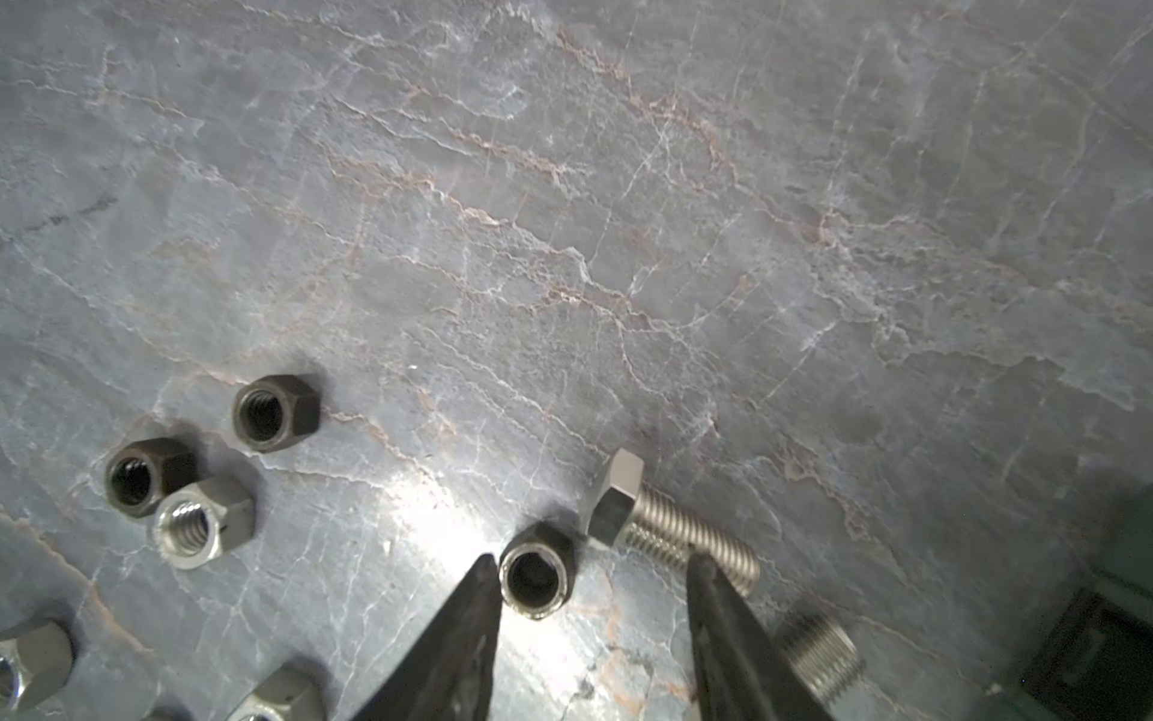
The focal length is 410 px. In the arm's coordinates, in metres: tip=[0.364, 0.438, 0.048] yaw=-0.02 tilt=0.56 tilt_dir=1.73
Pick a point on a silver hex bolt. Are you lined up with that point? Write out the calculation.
Silver hex bolt: at (675, 530)
Spot straight below the gripper: (595, 542)
Error right in the image ≈ 0.023 m
Error up in the image ≈ 0.003 m
Image right, in the arm's axes = (cos(yaw), sin(yaw)) = (cos(-0.02), sin(-0.02)) = (1.000, -0.020)
Image up, in the arm's axes = (-sin(yaw), cos(yaw)) = (0.020, 1.000)
Move = error right · image right + error up · image up = 0.023 · (1.000, -0.020) + 0.003 · (0.020, 1.000) = (0.023, 0.003) m
Target = tip + move = (0.364, 0.438) + (0.023, 0.003) = (0.387, 0.441) m
Distance to move = √(0.023² + 0.003²) = 0.023 m
Lined up (within 0.02 m)? 0.023 ≥ 0.02, so no
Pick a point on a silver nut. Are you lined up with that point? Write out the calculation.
Silver nut: at (199, 524)
Spot straight below the gripper: (595, 542)
Error right in the image ≈ -0.136 m
Error up in the image ≈ -0.003 m
Image right, in the arm's axes = (cos(yaw), sin(yaw)) = (cos(-0.02), sin(-0.02)) = (1.000, -0.020)
Image up, in the arm's axes = (-sin(yaw), cos(yaw)) = (0.020, 1.000)
Move = error right · image right + error up · image up = -0.136 · (1.000, -0.020) + (-0.003) · (0.020, 1.000) = (-0.136, 0.000) m
Target = tip + move = (0.364, 0.438) + (-0.136, 0.000) = (0.228, 0.438) m
Distance to move = √((-0.136)² + 0.000²) = 0.136 m
Lined up (within 0.02 m)? 0.136 ≥ 0.02, so no
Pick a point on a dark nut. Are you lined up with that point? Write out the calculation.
Dark nut: at (536, 577)
Spot straight below the gripper: (595, 542)
Error right in the image ≈ -0.019 m
Error up in the image ≈ -0.012 m
Image right, in the arm's axes = (cos(yaw), sin(yaw)) = (cos(-0.02), sin(-0.02)) = (1.000, -0.020)
Image up, in the arm's axes = (-sin(yaw), cos(yaw)) = (0.020, 1.000)
Move = error right · image right + error up · image up = -0.019 · (1.000, -0.020) + (-0.012) · (0.020, 1.000) = (-0.019, -0.012) m
Target = tip + move = (0.364, 0.438) + (-0.019, -0.012) = (0.345, 0.426) m
Distance to move = √((-0.019)² + (-0.012)²) = 0.022 m
Lined up (within 0.02 m)? 0.022 ≥ 0.02, so no
